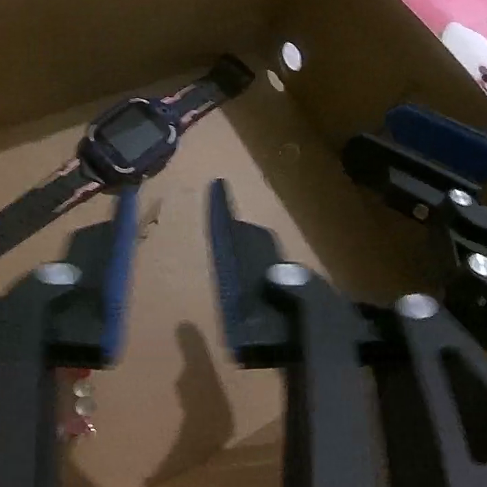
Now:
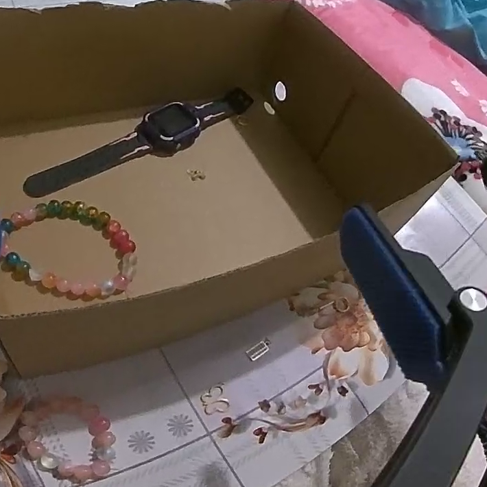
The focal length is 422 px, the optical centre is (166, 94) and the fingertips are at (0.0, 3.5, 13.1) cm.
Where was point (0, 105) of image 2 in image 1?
out of view
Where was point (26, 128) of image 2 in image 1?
out of view
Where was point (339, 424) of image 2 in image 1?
out of view
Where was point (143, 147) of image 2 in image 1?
[89, 185]
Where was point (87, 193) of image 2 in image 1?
[5, 281]
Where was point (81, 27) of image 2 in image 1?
out of view
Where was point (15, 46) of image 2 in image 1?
out of view
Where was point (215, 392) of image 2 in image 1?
out of view
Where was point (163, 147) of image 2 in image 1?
[120, 181]
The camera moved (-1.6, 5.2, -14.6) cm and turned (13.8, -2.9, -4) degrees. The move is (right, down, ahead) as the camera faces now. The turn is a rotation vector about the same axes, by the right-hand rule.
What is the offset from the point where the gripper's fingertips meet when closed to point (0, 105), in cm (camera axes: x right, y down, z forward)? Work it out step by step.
In image 1: out of view, so can't triangulate
Depth by eye ~ 32.5 cm
Right of the camera ~ -13.5 cm
Down from the camera ~ 0.9 cm
From the fingertips = (right, down, depth) - fingertips = (-13.5, 0.9, 32.5) - (0.0, 3.5, 13.1) = (-13.5, -2.6, 19.4) cm
Between the fingers? no
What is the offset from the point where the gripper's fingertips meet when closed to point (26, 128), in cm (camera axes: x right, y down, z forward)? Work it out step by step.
In image 1: out of view, so can't triangulate
Depth by eye ~ 34.4 cm
Right of the camera ~ -11.9 cm
Down from the camera ~ 2.9 cm
From the fingertips = (right, down, depth) - fingertips = (-11.9, 2.9, 34.4) - (0.0, 3.5, 13.1) = (-11.9, -0.6, 21.3) cm
Between the fingers? no
